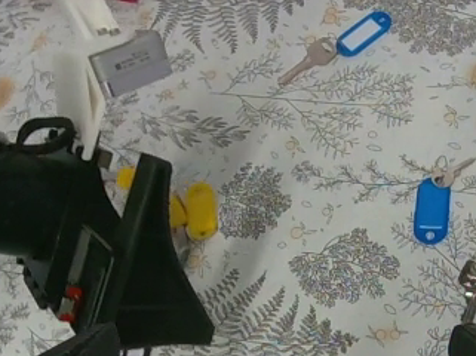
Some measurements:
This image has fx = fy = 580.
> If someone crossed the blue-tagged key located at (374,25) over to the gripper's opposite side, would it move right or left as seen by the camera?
Left.
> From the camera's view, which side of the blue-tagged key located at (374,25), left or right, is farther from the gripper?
Right.
